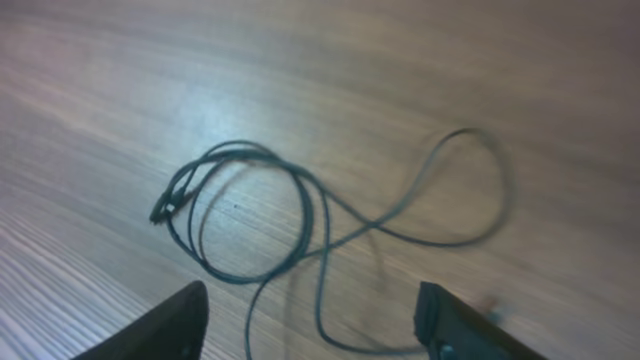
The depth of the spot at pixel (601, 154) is 28.1 centimetres.
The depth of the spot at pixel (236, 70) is 37.3 centimetres.
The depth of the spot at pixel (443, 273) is 27.9 centimetres.
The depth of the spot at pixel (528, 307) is 26.0 centimetres.
